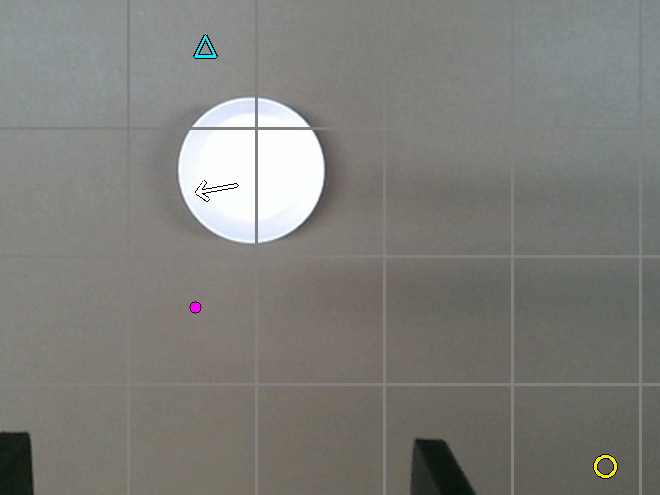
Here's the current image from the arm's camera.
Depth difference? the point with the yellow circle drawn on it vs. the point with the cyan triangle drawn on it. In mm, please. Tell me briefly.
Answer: About 96 mm.
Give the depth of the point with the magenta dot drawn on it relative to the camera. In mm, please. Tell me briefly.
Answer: Roughly 581 mm from the viewpoint.
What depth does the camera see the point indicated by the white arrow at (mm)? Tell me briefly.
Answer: The depth is 548 mm.
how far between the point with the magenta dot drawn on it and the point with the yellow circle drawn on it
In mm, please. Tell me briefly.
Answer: They're about 412 mm apart.
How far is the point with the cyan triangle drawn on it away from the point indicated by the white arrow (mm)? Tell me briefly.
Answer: It comes to 126 mm.
